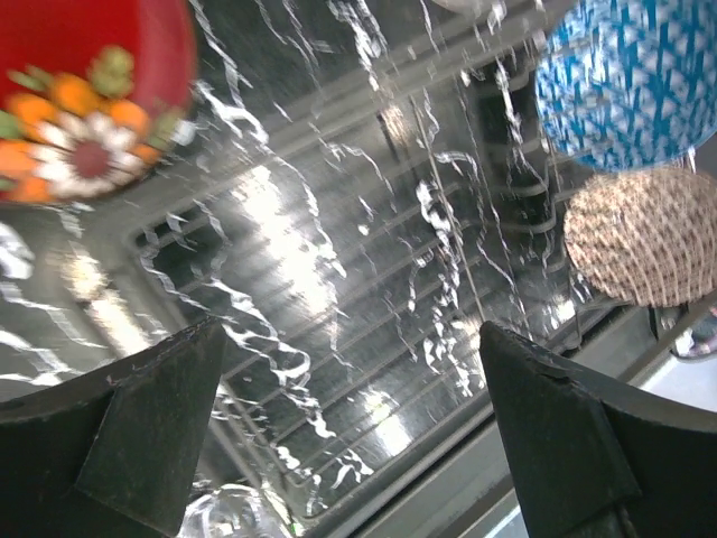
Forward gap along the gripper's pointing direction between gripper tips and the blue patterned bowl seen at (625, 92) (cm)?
Around 18.3 centimetres
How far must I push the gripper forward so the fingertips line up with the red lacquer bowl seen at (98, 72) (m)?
Around 0.137 metres
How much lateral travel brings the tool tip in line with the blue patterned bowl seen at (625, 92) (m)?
0.169 metres right
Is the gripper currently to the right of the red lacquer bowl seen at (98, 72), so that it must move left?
Yes
